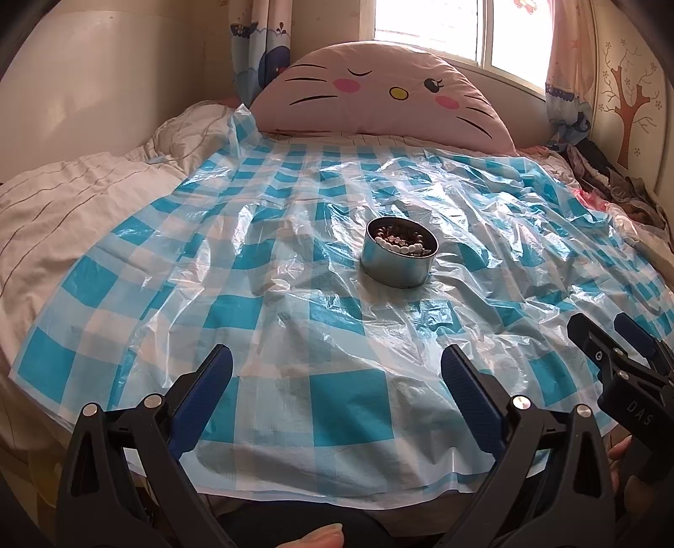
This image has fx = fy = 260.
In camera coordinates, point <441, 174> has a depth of 648 mm.
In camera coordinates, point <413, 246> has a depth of 312 mm.
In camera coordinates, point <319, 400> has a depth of 173 mm.
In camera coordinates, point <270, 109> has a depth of 811 mm.
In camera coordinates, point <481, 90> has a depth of 898 mm.
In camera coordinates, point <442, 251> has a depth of 371 mm.
